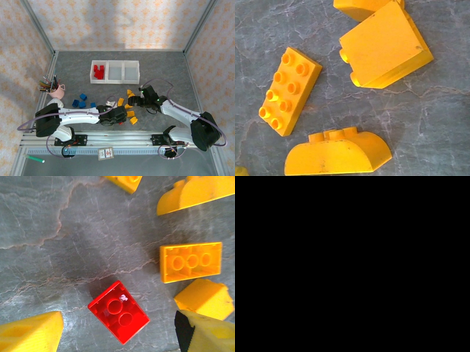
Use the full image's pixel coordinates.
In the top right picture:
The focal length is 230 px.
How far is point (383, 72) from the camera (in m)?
0.12
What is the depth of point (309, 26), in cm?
18.0
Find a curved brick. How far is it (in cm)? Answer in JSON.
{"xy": [338, 155], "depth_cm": 13.0}
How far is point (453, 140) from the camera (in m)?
0.13
